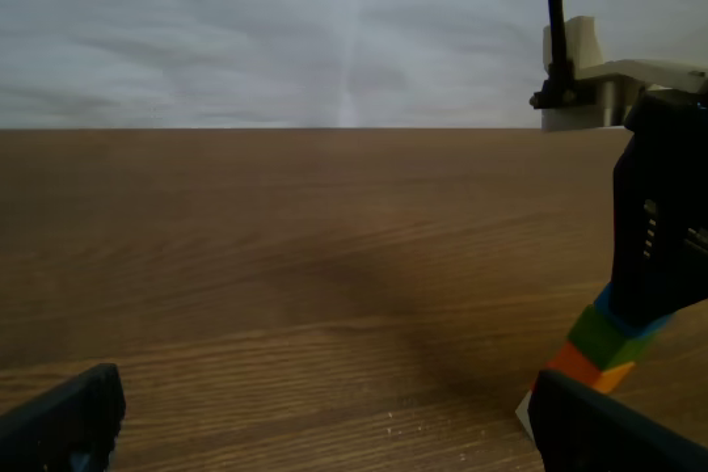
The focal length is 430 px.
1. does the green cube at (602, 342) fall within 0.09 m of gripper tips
No.
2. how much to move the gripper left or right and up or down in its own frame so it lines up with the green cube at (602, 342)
Right: 0.148 m; down: 0.082 m.
